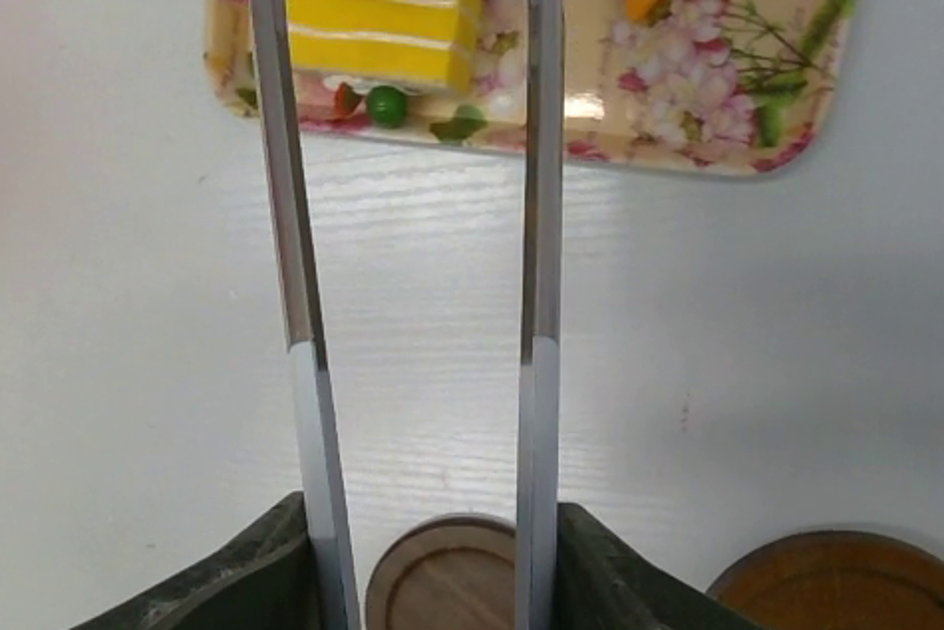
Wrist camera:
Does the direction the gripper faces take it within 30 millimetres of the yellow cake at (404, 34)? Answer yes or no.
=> yes
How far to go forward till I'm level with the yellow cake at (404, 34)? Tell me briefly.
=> Roughly 170 millimetres.
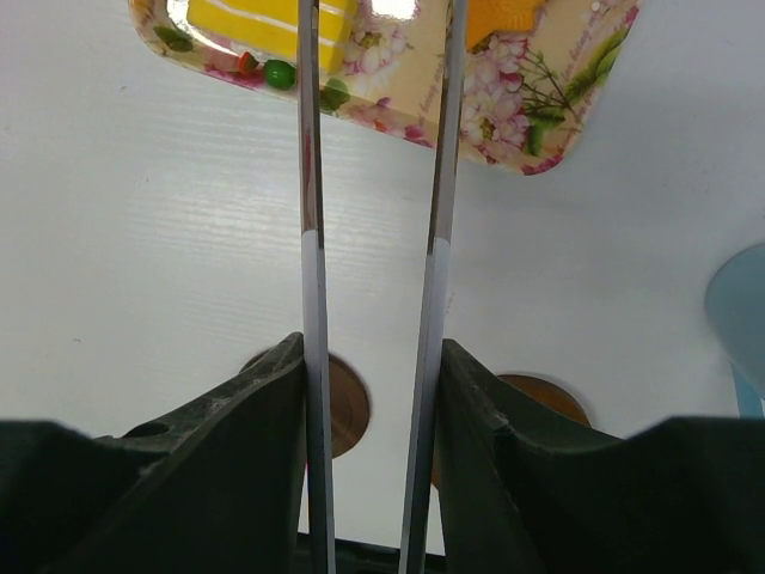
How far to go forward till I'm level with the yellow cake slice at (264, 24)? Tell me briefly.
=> Roughly 125 millimetres.
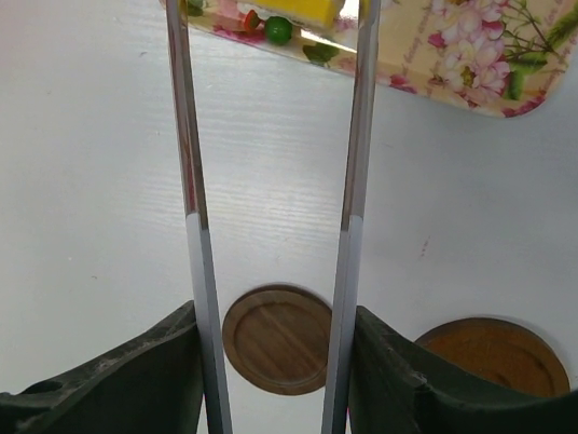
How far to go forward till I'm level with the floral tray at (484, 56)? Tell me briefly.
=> Roughly 135 millimetres.
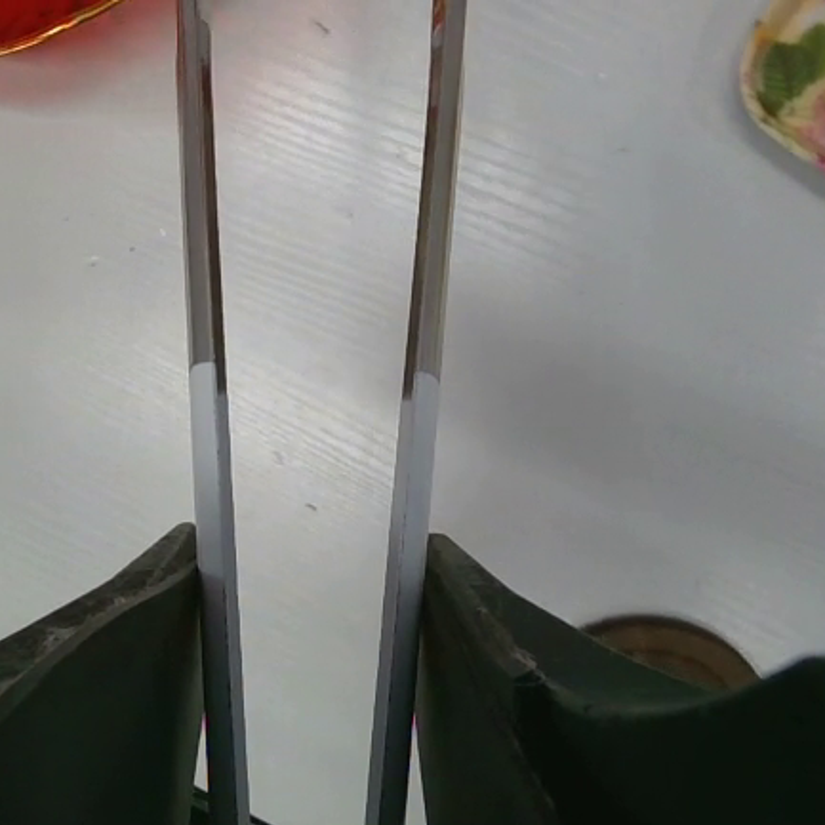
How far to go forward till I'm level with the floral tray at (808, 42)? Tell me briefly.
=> Roughly 155 millimetres.
